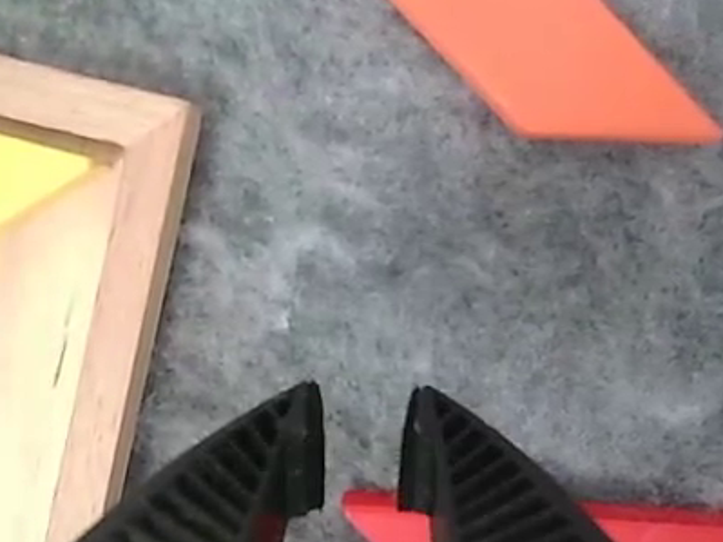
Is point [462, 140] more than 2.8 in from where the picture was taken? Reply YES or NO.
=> YES.
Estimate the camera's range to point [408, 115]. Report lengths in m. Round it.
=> Approximately 0.15 m.
